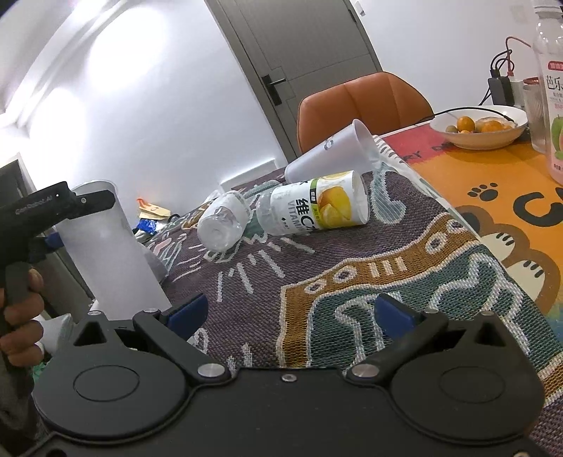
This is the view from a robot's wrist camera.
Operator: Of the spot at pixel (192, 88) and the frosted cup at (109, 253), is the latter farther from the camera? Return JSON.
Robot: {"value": false}
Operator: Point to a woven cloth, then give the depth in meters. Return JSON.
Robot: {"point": [352, 278], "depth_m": 0.213}
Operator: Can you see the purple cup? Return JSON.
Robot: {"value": false}
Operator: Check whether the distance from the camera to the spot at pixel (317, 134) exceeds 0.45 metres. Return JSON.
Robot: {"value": true}
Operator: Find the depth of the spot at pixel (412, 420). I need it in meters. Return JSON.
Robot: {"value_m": 0.037}
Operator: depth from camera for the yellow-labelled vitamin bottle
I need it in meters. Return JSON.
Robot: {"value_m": 0.275}
